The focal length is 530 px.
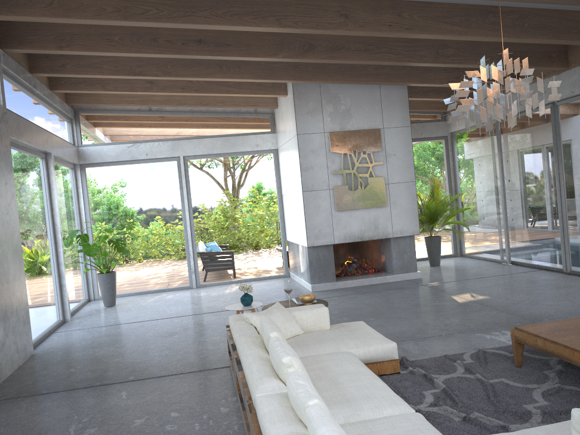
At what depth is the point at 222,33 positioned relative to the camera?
692cm

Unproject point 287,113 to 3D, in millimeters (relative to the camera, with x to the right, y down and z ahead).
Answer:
(-49, -1880, 9590)

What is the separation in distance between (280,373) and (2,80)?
535 cm

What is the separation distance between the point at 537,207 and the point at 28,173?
8.13 meters

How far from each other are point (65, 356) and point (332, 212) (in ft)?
15.5

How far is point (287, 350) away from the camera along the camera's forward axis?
3.25m

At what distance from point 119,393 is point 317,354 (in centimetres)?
186

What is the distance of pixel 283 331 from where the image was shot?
15.7 feet

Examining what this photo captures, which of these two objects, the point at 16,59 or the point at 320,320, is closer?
the point at 320,320

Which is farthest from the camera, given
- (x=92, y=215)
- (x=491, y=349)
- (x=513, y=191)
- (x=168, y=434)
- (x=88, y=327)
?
(x=92, y=215)

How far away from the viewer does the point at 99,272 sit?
31.1ft

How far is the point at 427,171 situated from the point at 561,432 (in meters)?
9.44

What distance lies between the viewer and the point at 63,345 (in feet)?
22.3

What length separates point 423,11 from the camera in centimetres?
617

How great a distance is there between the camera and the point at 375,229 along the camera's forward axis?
362 inches

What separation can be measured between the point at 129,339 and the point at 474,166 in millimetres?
7586

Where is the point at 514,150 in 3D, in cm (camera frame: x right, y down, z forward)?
(407, -121, 959)

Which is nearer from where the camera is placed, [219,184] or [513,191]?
[513,191]

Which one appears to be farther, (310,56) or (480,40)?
(310,56)

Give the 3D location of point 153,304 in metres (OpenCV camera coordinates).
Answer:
(-2.38, 1.52, 9.23)

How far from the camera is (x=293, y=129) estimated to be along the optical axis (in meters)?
9.19

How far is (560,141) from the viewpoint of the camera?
8.40m

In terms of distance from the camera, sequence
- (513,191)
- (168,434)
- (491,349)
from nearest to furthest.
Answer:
(168,434) → (491,349) → (513,191)
